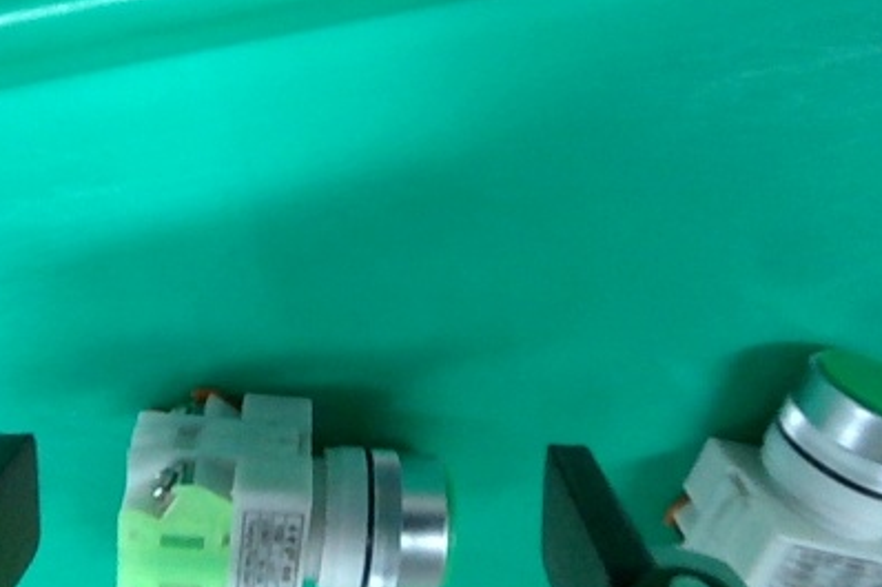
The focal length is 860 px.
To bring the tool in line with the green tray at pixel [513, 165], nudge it right.
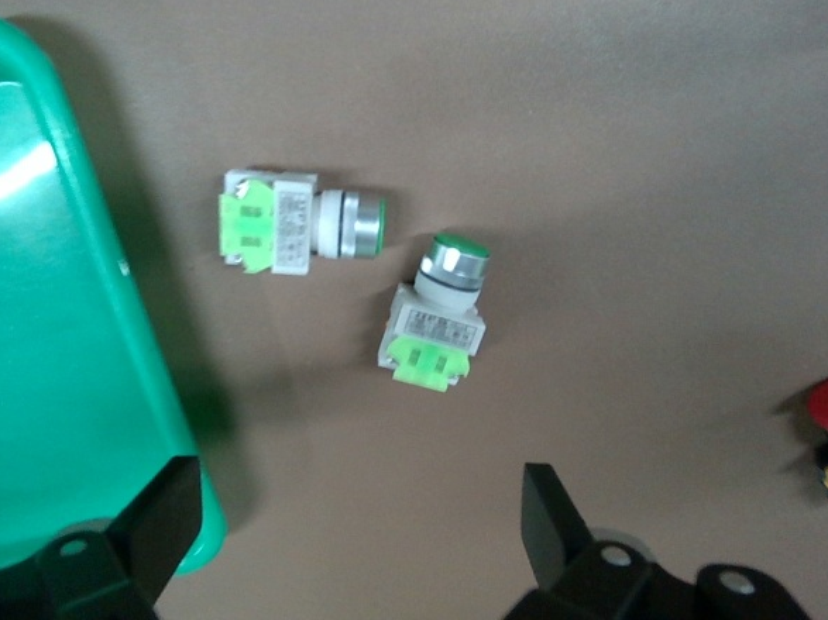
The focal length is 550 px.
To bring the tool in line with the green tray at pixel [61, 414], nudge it left.
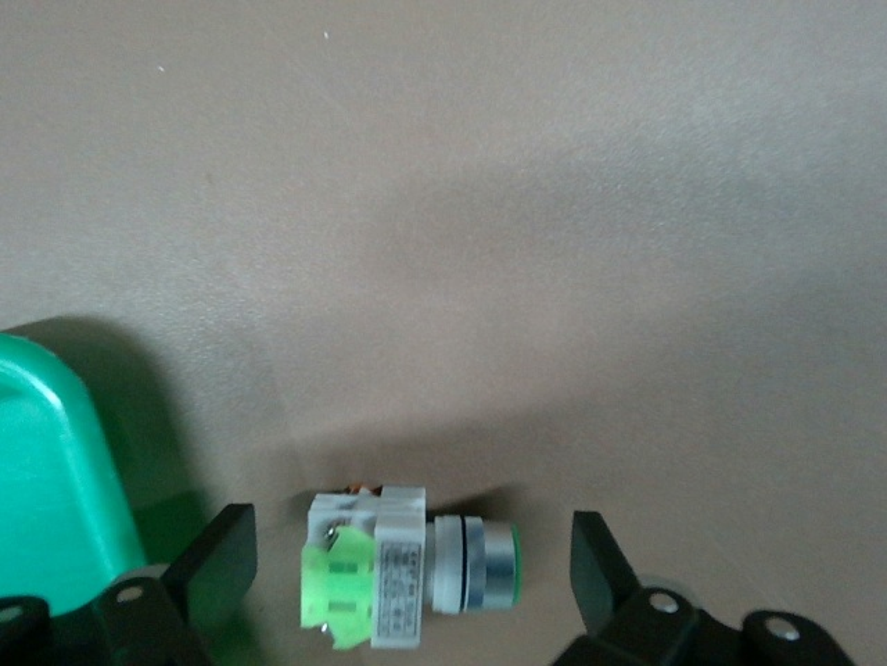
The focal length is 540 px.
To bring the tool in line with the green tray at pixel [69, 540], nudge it left.
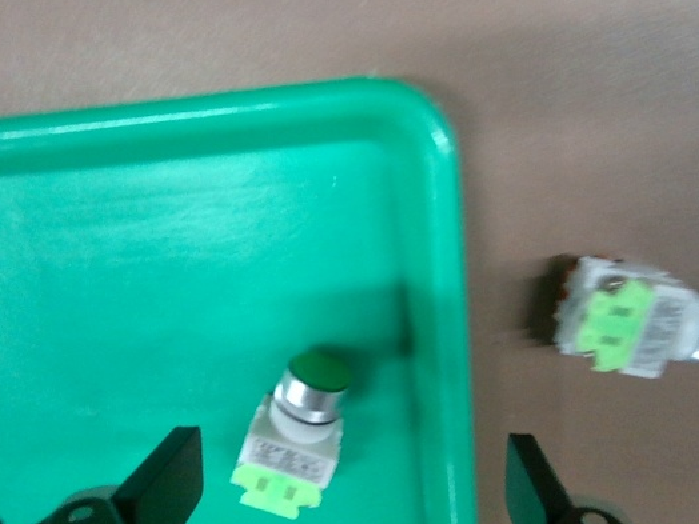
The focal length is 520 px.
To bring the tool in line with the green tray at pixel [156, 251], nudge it left.
